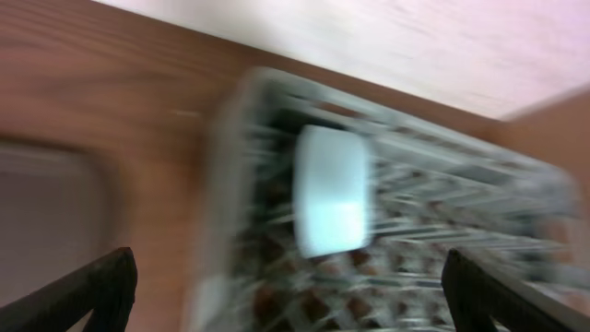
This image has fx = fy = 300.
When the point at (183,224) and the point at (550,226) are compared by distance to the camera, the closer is the point at (183,224).
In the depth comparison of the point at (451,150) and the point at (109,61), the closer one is the point at (109,61).
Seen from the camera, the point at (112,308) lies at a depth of 8.6cm.
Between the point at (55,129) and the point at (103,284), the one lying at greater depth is the point at (55,129).
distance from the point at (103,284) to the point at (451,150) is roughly 38.5cm
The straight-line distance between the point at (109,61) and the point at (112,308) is 28.1cm.
